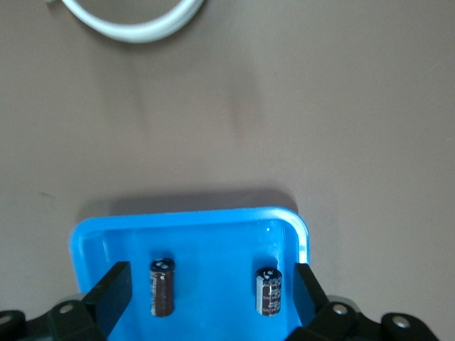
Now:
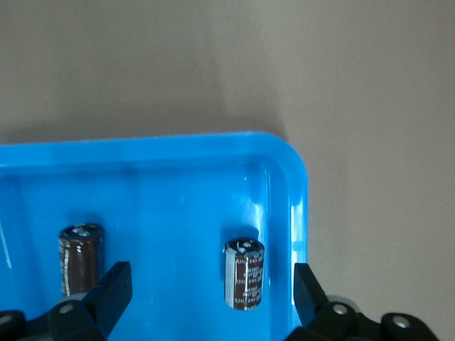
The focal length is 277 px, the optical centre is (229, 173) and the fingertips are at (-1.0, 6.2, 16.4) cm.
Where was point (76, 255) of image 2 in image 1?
[160, 281]
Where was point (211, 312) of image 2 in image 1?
[246, 317]
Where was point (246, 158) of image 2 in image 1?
[268, 220]
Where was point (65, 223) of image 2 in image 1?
[151, 259]
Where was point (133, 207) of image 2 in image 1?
[194, 248]
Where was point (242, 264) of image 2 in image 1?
[267, 287]
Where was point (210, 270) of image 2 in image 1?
[245, 289]
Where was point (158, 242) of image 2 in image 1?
[211, 270]
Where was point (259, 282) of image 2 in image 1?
[279, 298]
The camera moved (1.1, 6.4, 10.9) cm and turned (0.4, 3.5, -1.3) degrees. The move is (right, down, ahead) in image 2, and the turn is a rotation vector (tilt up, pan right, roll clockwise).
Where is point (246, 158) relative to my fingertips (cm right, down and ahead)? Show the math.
Match in image 1: (268, 220)
Lens distortion: small
Without the rotation = (268, 220) rotated by (-0.4, -3.5, 1.3) degrees = (250, 222)
Disparity in y = 222 - 158 = 64 px
Pixels from centre = 222 - 173 = 49 px
Depth = (focal length * move down - pixels from centre * move ahead) / disparity = (277 * 6.4 - 49 * 10.9) / 64 = (1772.8 - 534.1) / 64 = 1238.7 / 64 = 19.4 cm
Right of the camera = (x - centre x) * depth / focal length = (246 - 229) * 19.4 / 277 = 1.2 cm
Down from the camera = (y - centre y) * depth / focal length = (158 - 173) * 19.4 / 277 = -1.1 cm
Offset = (right, down, depth) - fingertips = (1.2, -1.1, 19.4) - (-1.0, 6.2, 16.4) = (2.2, -7.3, 3.0) cm
Between the fingers? no
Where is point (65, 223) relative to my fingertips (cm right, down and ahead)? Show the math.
Match in image 1: (151, 259)
Lens distortion: small
Without the rotation = (151, 259) rotated by (-0.4, -3.5, 1.3) degrees = (130, 261)
Disparity in x = 130 - 65 = 65 px
Pixels from centre = 130 - 229 = -99 px
Depth = (focal length * move right - pixels from centre * move ahead) / disparity = (277 * 1.1 - (-99) * 10.9) / 65 = (304.7 - (-1079.1)) / 65 = 1383.8 / 65 = 21.3 cm
Right of the camera ≈ -12.9 cm
Down from the camera ≈ 3.9 cm
Offset = (right, down, depth) - fingertips = (-12.9, 3.9, 21.3) - (-1.0, 6.2, 16.4) = (-11.9, -2.3, 4.9) cm
Between the fingers? no
